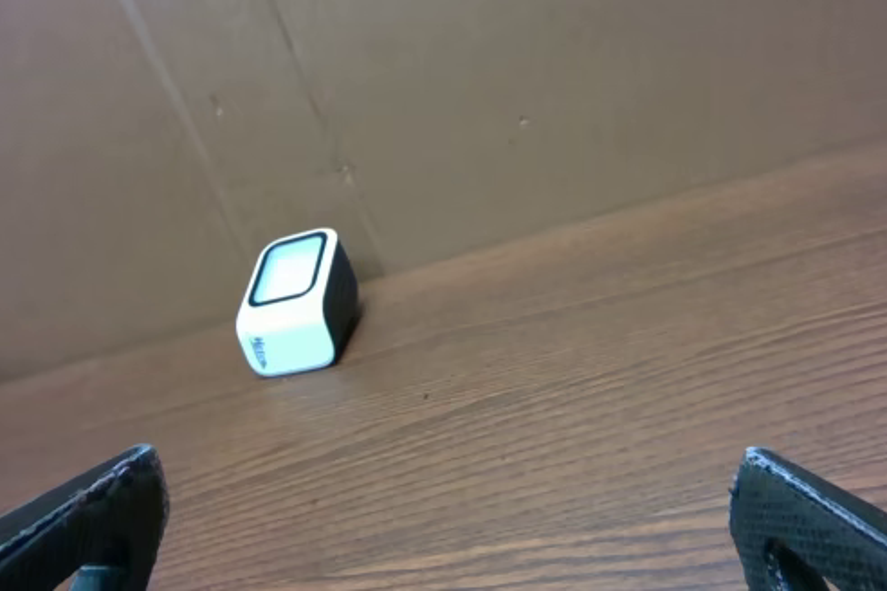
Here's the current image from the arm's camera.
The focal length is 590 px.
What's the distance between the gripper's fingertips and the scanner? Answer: I'd put it at 445 mm.
